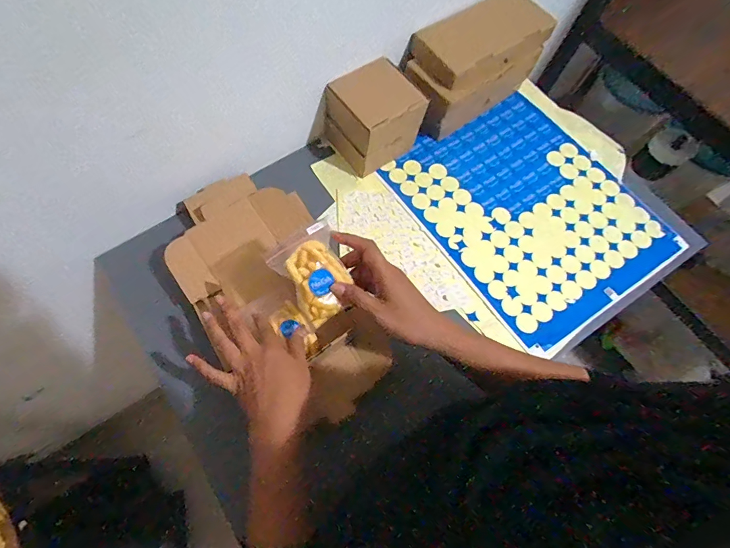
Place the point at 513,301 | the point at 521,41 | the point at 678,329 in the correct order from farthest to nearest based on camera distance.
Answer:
the point at 678,329 > the point at 521,41 > the point at 513,301

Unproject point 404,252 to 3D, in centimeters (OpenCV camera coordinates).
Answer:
(5.7, -3.3, 64.0)

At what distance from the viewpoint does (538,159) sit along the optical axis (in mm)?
732

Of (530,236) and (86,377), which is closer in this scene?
(530,236)

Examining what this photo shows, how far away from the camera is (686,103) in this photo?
87.7 centimetres

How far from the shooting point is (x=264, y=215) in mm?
599

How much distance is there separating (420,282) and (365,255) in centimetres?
19.4

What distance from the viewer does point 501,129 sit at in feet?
2.463

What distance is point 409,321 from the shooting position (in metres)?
0.442

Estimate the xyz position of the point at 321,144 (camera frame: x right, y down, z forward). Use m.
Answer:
(-0.076, -0.220, 0.695)

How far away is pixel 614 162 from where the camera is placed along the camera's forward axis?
73.8cm

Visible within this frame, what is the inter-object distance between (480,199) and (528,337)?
22.9 centimetres

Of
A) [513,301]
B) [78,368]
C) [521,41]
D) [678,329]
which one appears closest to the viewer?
[513,301]

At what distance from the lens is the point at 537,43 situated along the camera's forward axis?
0.704 metres

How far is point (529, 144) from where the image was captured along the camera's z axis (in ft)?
2.430

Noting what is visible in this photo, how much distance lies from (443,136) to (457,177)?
0.305 feet

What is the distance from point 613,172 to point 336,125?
467mm

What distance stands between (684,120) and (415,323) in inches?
33.22

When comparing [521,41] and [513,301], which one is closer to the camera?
[513,301]

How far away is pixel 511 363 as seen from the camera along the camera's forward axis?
0.460 metres

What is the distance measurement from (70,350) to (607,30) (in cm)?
129.2

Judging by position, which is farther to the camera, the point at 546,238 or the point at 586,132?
the point at 586,132

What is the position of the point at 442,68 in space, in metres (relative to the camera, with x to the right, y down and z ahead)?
(0.112, -0.306, 0.628)
